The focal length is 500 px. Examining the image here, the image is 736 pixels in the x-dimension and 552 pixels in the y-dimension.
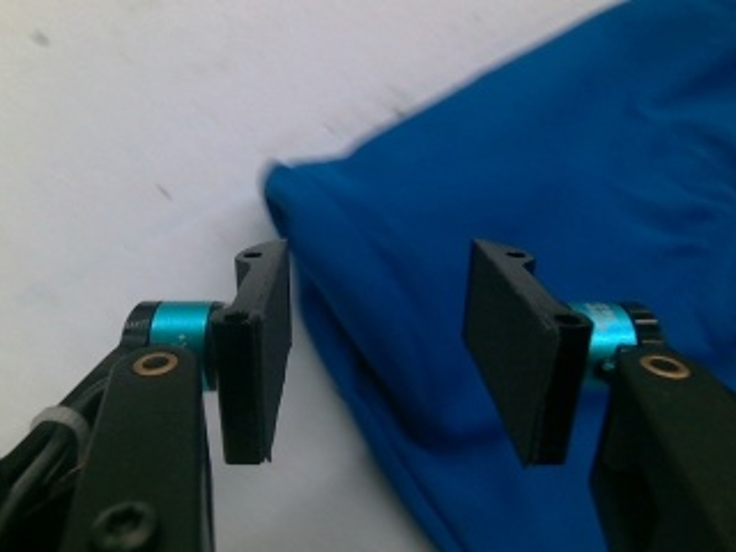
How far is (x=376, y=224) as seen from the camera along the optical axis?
160 millimetres

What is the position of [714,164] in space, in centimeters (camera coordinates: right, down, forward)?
(13.4, -4.3, 20.1)

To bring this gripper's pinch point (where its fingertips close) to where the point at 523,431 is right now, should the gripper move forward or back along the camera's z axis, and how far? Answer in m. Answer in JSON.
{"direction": "back", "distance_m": 0.027}

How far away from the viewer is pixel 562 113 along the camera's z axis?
0.668 ft

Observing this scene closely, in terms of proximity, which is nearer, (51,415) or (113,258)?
(51,415)

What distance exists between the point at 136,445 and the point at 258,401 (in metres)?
0.03

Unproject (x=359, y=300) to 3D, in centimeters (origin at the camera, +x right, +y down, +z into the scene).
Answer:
(-0.2, 0.6, 13.5)

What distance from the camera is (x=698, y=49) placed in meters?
0.23

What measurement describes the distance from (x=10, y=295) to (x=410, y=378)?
0.12 meters

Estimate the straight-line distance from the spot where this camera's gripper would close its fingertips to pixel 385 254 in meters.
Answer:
0.04

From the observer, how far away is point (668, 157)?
0.20 m

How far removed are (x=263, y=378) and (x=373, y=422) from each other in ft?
0.19

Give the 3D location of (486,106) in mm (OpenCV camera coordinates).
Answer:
(46, -66, 199)

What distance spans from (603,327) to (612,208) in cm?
11.7

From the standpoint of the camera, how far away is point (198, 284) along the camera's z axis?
14.9 cm

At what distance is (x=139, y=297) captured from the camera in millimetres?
144

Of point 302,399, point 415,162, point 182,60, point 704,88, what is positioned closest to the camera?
point 302,399

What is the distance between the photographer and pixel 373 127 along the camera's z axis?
0.19 m

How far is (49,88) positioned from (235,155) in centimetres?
8.0

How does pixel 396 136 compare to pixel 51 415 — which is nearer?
pixel 51 415

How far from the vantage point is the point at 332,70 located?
208 millimetres

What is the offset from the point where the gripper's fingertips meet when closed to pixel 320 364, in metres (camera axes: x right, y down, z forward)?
(-0.016, 0.023, 0.027)

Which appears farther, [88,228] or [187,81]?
[187,81]

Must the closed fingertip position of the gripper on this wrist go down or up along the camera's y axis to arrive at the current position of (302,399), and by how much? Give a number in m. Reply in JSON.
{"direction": "down", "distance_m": 0.032}

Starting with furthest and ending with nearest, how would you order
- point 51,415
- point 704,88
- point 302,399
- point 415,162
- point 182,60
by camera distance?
point 704,88 → point 182,60 → point 415,162 → point 302,399 → point 51,415

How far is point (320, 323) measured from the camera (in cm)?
14.0

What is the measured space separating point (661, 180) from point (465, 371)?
12.0cm
